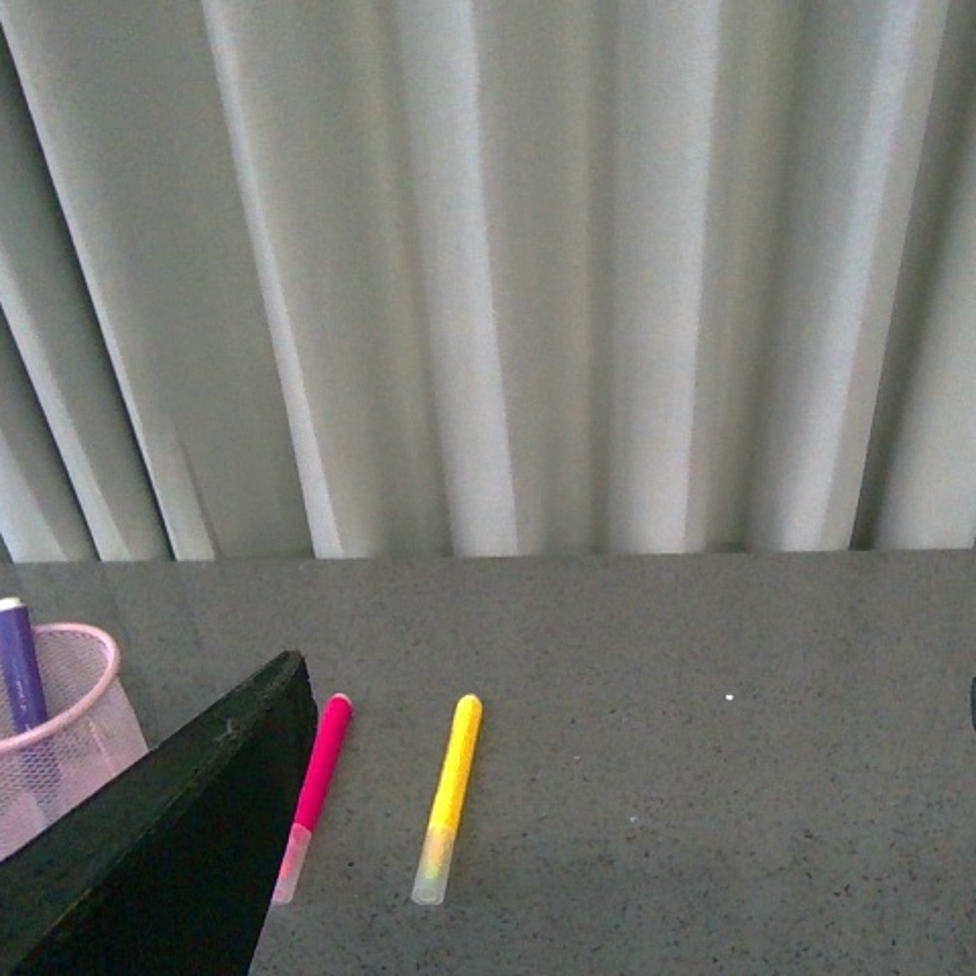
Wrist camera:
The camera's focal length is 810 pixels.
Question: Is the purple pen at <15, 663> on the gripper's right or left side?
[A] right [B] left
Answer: B

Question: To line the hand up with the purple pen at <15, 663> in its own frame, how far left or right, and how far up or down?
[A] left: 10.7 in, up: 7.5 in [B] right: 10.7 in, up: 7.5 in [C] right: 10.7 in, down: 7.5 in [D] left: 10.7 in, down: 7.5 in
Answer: D

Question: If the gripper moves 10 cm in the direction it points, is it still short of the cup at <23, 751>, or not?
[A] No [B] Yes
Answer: B

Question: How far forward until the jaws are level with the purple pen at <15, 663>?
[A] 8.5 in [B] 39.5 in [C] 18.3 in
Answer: A

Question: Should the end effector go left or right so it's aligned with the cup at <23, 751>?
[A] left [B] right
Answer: A

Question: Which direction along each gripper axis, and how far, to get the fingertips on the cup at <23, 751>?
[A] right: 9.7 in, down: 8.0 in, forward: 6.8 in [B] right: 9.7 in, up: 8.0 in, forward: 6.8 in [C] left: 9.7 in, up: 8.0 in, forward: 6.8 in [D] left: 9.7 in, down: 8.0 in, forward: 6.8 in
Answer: D

